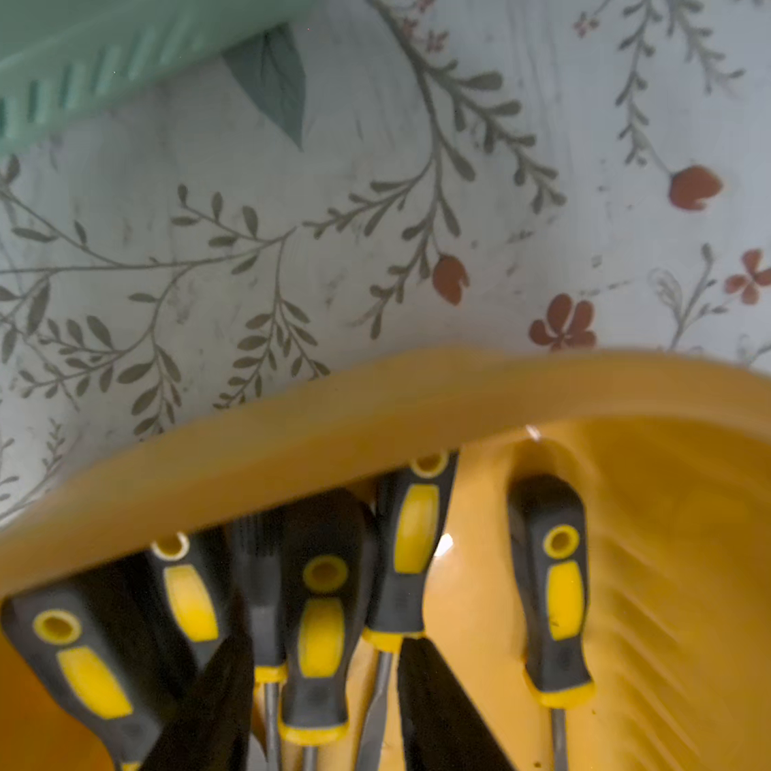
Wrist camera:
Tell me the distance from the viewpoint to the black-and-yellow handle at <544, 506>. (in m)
The camera is 0.108 meters from the black-and-yellow handle at <544, 506>.
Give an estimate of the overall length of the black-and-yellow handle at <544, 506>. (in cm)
Roughly 6.4 centimeters.
